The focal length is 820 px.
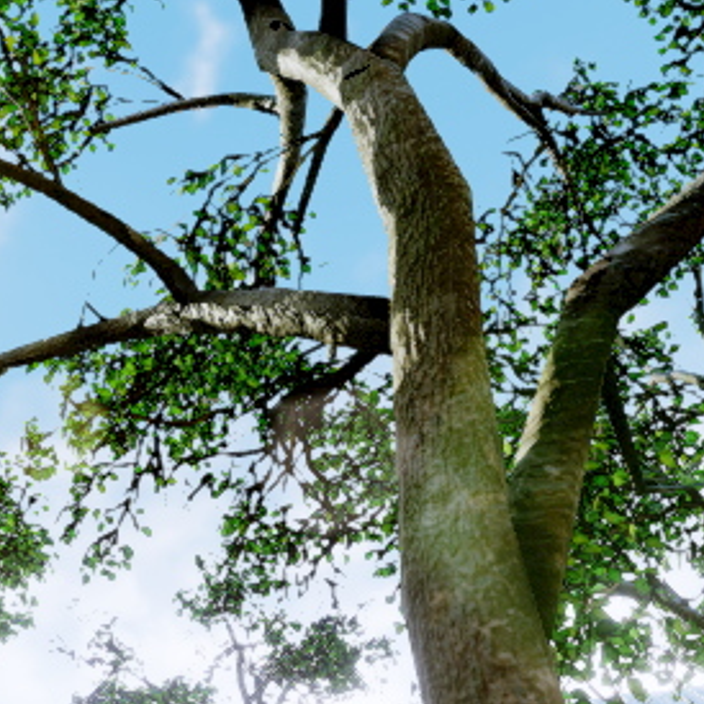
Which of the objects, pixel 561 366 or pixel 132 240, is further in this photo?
pixel 132 240

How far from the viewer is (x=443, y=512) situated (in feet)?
10.1

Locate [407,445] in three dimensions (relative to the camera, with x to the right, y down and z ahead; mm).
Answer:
(186, 387, 3345)

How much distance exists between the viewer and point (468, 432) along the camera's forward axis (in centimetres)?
326

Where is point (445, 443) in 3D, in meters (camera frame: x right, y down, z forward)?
(0.32, 0.36, 3.25)

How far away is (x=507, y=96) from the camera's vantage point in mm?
9158

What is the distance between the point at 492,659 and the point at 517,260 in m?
7.86

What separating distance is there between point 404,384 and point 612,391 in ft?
7.20

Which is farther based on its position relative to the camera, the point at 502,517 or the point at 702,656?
the point at 702,656

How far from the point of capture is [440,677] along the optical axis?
2.77 m

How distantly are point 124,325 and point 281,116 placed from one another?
3380 millimetres

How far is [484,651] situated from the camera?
277 cm

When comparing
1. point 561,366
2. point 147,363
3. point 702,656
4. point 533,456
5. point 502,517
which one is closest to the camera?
point 502,517

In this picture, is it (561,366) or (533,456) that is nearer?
(533,456)

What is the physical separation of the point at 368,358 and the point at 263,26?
8.63 ft

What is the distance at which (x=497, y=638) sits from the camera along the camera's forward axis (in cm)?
279

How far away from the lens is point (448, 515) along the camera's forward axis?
3066 millimetres

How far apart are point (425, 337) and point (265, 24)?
3.71 meters

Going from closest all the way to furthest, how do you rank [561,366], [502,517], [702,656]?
[502,517] < [561,366] < [702,656]

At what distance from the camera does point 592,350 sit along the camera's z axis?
3826 mm

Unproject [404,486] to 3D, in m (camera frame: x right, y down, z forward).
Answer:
(0.18, 0.54, 3.27)

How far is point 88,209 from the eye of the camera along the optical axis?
5351 mm

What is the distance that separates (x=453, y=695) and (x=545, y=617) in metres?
0.50
